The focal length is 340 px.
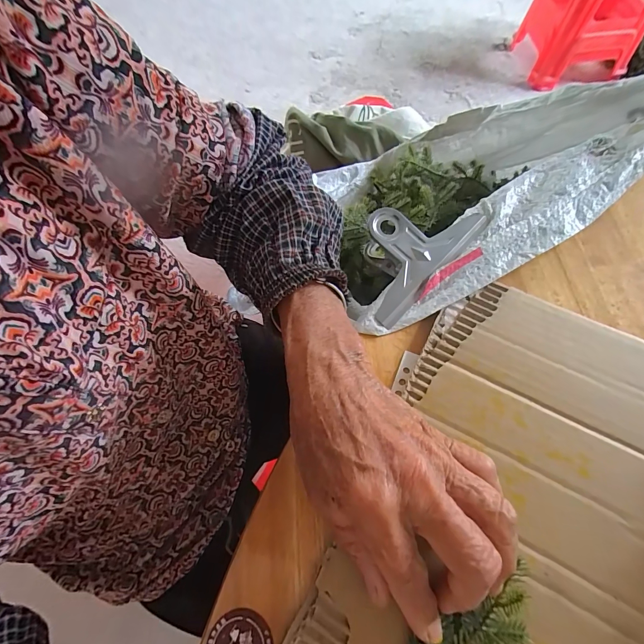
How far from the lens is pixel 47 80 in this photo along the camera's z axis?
0.146 m

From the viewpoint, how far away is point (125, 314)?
0.716 feet

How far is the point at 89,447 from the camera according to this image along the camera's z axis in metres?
0.209

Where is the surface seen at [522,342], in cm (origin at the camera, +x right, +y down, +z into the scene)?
(13.5, 1.3, 22.6)

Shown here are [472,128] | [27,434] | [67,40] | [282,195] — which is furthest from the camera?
[472,128]

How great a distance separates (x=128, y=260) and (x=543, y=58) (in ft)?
6.041

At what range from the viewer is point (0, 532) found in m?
0.201

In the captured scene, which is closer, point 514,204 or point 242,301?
point 514,204

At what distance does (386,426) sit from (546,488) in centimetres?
10.7

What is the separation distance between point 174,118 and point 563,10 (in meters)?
1.948

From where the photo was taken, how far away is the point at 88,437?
0.206m

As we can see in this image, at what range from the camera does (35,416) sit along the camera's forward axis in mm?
167

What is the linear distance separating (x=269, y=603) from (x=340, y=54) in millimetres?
1883

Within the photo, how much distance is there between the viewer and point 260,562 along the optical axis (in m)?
0.187

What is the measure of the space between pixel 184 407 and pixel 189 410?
0.014 metres

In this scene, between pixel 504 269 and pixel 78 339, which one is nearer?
pixel 78 339

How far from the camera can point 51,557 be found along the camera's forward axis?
0.308 metres

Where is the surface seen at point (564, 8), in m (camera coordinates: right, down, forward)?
(0.974, -1.258, 1.352)

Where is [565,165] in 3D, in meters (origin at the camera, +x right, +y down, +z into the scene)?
(0.207, -0.133, 0.286)

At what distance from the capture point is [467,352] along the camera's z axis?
0.224m

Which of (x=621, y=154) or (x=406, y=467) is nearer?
(x=406, y=467)

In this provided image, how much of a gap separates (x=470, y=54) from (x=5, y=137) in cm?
195.0

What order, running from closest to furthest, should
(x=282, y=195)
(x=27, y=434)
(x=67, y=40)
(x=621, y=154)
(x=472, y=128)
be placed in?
(x=67, y=40) < (x=27, y=434) < (x=282, y=195) < (x=621, y=154) < (x=472, y=128)
